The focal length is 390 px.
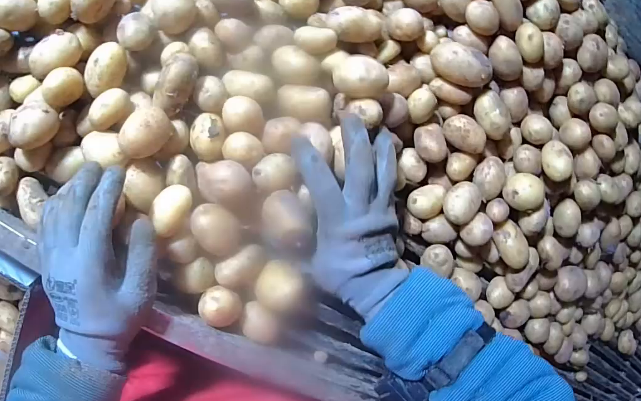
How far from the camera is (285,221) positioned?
34.5 cm

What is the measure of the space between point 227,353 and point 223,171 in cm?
16.9

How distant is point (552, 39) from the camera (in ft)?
1.257

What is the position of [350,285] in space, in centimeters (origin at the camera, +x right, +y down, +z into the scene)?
(2.8, 7.8, 35.2)

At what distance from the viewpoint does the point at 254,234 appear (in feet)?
1.157

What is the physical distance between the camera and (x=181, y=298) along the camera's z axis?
1.248 feet

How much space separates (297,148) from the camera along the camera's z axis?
1.054ft

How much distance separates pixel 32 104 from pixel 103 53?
0.267ft

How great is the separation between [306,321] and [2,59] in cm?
44.0

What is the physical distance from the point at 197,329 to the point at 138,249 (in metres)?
0.100

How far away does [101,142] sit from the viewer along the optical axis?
0.301 meters

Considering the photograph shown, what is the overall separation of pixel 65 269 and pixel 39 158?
0.449 ft

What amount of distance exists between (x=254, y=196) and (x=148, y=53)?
194 millimetres

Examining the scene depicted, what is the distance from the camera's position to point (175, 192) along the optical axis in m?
0.322

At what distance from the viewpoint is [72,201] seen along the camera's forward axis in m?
0.259

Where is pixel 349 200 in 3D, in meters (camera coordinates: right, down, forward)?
(0.025, 0.000, 0.339)

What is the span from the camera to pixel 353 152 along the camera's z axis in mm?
328

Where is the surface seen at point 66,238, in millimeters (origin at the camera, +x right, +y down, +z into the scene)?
(-193, 27, 249)
